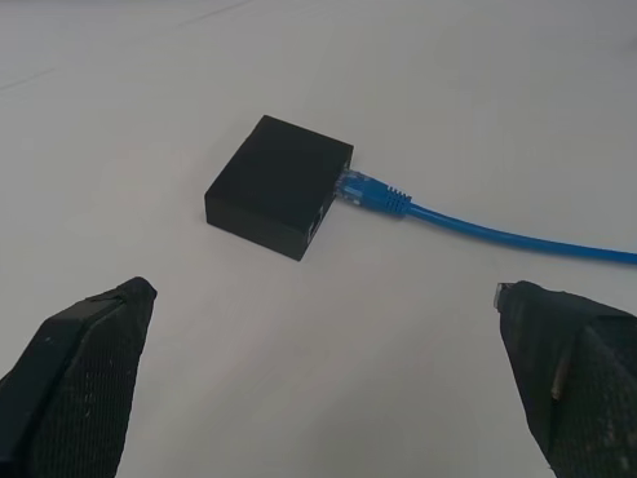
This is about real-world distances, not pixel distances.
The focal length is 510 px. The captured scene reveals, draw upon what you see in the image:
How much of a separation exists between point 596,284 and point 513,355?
142mm

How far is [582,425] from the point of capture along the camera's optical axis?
7.4 cm

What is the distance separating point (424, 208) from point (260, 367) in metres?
0.100

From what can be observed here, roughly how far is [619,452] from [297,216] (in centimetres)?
14.7

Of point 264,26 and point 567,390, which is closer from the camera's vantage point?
point 567,390

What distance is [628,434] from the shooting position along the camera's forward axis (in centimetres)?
6.5

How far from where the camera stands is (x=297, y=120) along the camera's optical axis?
25.9 cm

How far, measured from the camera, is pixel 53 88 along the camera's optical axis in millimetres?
259

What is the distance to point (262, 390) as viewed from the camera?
0.171m

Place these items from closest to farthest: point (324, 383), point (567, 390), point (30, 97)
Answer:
point (567, 390) < point (324, 383) < point (30, 97)

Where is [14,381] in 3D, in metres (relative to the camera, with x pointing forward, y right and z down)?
(0.061, -0.039, 0.018)

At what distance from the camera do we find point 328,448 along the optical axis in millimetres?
152

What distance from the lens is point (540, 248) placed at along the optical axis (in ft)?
0.726

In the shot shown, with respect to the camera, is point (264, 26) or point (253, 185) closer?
point (253, 185)

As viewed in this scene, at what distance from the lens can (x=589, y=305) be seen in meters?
0.081

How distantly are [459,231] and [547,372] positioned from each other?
0.146 meters

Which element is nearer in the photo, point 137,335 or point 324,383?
point 137,335

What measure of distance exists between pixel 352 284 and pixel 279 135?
0.074 metres

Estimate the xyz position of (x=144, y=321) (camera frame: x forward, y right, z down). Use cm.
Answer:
(9.8, -3.4, 1.6)

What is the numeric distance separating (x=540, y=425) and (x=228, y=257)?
0.146 meters

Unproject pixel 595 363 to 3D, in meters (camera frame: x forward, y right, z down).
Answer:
(0.071, 0.038, 0.017)

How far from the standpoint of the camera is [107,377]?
0.075 metres

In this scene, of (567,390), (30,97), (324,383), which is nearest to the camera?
(567,390)
